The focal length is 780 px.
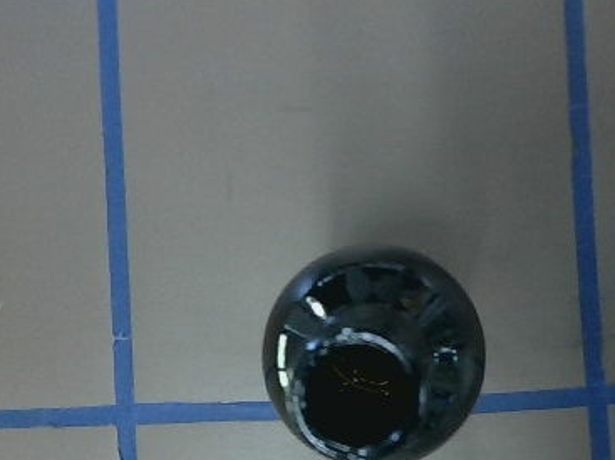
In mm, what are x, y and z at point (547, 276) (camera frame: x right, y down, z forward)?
(119, 23, 376)

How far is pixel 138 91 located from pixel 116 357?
0.443ft

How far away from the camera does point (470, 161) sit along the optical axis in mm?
385

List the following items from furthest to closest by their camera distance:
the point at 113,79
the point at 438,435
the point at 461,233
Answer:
the point at 113,79, the point at 461,233, the point at 438,435

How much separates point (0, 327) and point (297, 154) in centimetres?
17.4

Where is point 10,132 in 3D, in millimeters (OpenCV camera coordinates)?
(-149, -49, 415)

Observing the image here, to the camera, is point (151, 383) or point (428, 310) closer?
point (428, 310)

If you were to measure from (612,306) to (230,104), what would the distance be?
0.712 feet

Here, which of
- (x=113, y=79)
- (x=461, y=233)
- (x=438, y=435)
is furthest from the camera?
(x=113, y=79)

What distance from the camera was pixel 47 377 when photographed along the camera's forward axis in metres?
0.403

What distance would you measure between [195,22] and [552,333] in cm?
23.8

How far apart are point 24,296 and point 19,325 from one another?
15mm

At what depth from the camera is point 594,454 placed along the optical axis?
1.204 feet

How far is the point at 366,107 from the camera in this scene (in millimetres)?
394

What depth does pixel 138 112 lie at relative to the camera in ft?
1.337

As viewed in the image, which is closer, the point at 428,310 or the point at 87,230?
the point at 428,310

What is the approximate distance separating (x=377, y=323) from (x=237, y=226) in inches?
5.84

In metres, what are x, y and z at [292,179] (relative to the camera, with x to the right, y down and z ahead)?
(-0.007, -0.025, 0.396)

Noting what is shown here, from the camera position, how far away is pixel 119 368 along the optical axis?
0.399 metres

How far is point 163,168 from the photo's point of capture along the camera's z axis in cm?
40.4

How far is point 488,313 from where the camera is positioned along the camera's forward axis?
37.8 cm

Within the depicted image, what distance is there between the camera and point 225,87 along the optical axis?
0.403 metres

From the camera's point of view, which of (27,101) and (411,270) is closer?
(411,270)
